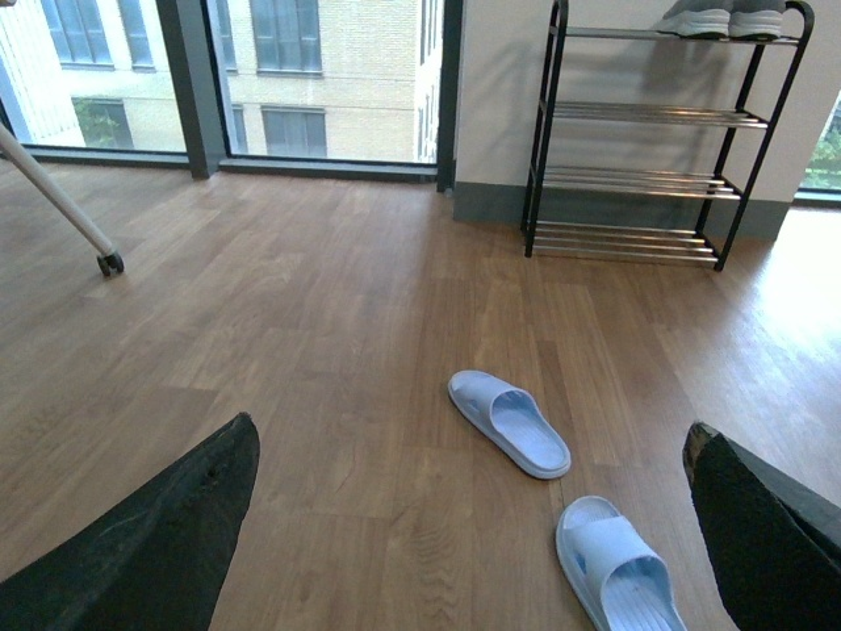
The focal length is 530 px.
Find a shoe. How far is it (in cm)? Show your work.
Pixel: (693, 19)
Opposite edges: (661, 19), (729, 19)
Apparent size = 729 − 661 = 68 px
Physical size ≈ 14.1 cm
Distance from the camera = focal length × physical size ÷ apparent size = 530 × 14.1 ÷ 68 = 109.9 cm
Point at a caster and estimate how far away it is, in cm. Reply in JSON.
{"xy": [109, 263], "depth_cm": 124.3}
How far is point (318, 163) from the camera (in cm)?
201.1
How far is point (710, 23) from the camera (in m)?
1.131
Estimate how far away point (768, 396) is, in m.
0.892
